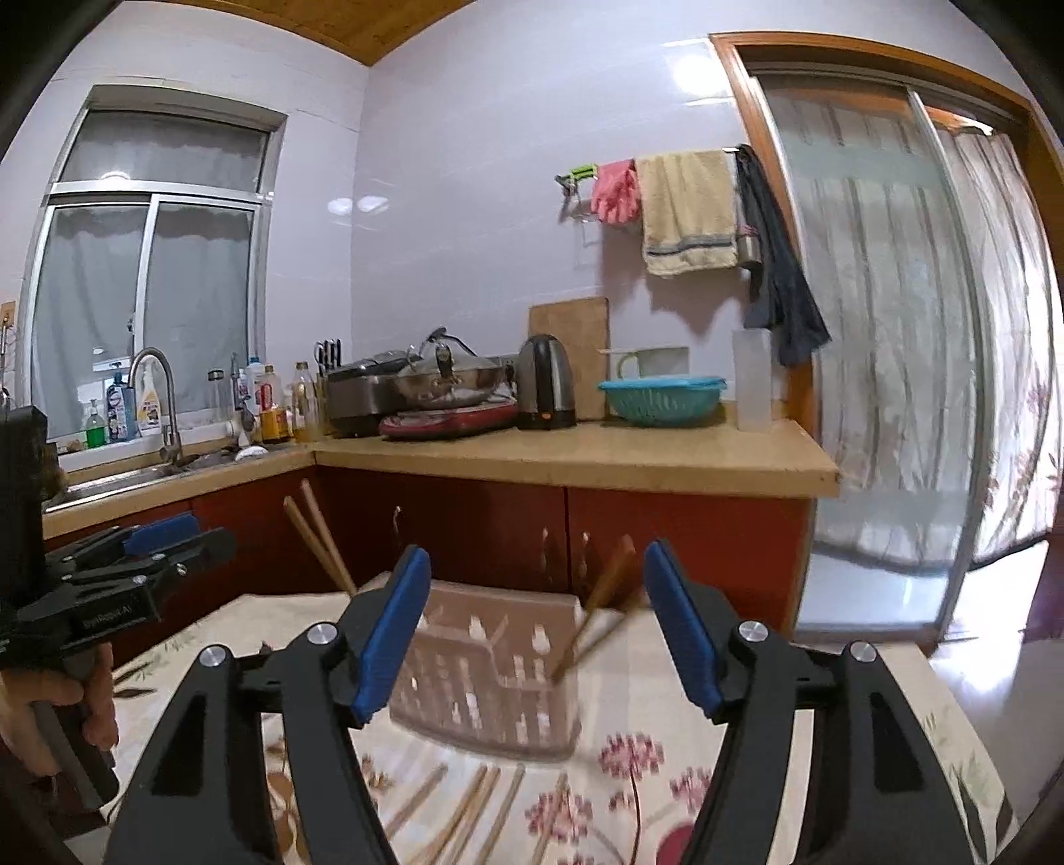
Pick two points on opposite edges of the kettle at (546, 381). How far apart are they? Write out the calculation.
Actual span ≈ 13.9 cm
Edges: (515, 382), (572, 381)
Span in pixels = √((572 − 515)² + (382 − 381)²) = 57 px
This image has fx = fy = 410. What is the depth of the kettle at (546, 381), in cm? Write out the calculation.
Distance from the camera = focal length × actual span ÷ span in pixels = 410 × 13.9 ÷ 57 = 100.0 cm
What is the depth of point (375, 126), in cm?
146.1
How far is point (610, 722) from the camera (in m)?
0.32
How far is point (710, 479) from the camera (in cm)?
50.9
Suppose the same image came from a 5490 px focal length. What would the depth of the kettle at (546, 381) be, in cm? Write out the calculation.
Distance from the camera = focal length × actual span ÷ span in pixels = 5490 × 13.9 ÷ 57 = 1338.8 cm
